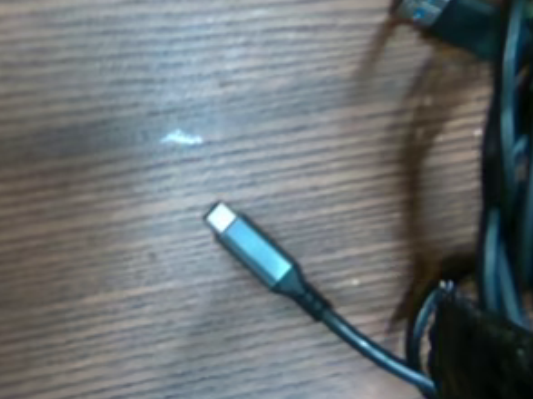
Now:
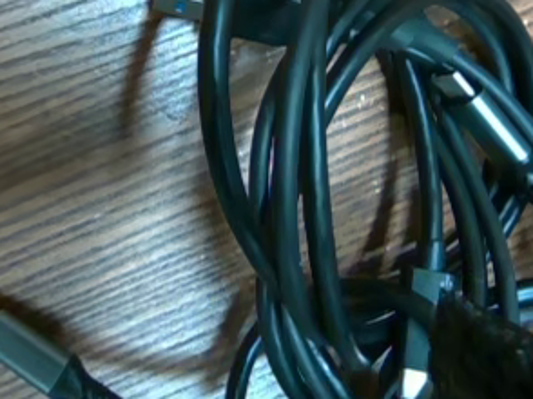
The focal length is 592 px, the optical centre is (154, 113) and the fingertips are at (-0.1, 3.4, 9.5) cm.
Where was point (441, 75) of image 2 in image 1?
out of view
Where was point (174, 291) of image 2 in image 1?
[371, 237]
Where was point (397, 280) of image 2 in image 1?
out of view
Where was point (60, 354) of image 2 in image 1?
[284, 260]
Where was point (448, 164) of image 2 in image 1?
out of view
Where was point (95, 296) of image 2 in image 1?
[308, 225]
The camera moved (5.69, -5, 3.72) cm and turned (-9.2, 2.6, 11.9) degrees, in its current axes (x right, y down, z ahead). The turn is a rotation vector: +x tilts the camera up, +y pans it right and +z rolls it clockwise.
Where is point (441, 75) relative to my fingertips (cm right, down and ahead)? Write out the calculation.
Same point in image 1: out of view, so can't triangulate
Depth by eye ≈ 14.0 cm
Right of the camera = (x − centre x) × depth ÷ focal length = (441 − 154) × 14.0 ÷ 592 = 6.8 cm
Down from the camera = (y − centre y) × depth ÷ focal length = (75 − 113) × 14.0 ÷ 592 = -0.9 cm
From the fingertips = (right, down, depth) − fingertips = (6.8, -0.9, 14.0) − (-0.1, 3.4, 9.5) = (6.9, -4.3, 4.5) cm
Would the fingertips close on that exact spot? no
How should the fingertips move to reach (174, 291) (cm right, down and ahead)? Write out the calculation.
Same point in image 1: (371, 237)
Lens distortion: small
With the camera's turn undone = (371, 237) rotated by (9.2, -2.6, -11.9) degrees = (349, 97)
Shift in y = 97 − 291 = -194 px
Pixels from centre = 97 − 113 = -16 px
Depth = (focal length × move down − pixels from centre × move ahead) ÷ shift = (592 × (-5) − (-16) × 3.72) ÷ (-194) = (-2960 − (-59.52)) ÷ (-194) = -2900.48 ÷ (-194) = 15.0 cm
Right of the camera = (x − centre x) × depth ÷ focal length = (174 − 154) × 15.0 ÷ 592 = 0.5 cm
Down from the camera = (y − centre y) × depth ÷ focal length = (291 − 113) × 15.0 ÷ 592 = 4.5 cm
From the fingertips = (right, down, depth) − fingertips = (0.5, 4.5, 15.0) − (-0.1, 3.4, 9.5) = (0.6, 1.1, 5.5) cm
Would the fingertips close on that exact spot? no
